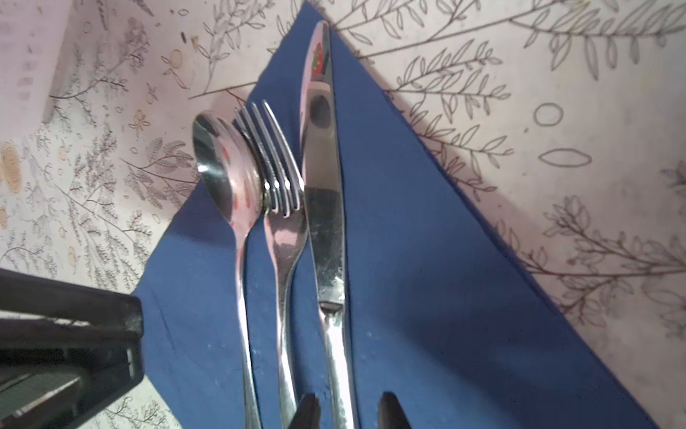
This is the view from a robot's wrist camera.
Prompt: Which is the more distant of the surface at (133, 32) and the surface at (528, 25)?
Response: surface at (133, 32)

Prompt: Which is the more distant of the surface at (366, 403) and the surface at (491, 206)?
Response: surface at (366, 403)

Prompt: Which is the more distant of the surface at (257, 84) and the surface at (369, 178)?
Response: surface at (257, 84)

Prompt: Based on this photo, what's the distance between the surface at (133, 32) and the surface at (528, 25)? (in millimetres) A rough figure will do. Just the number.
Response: 182

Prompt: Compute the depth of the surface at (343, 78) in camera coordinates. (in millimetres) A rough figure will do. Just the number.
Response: 117

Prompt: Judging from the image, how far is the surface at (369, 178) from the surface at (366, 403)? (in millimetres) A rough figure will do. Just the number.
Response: 77

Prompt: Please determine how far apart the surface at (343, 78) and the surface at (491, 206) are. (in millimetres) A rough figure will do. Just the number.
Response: 61

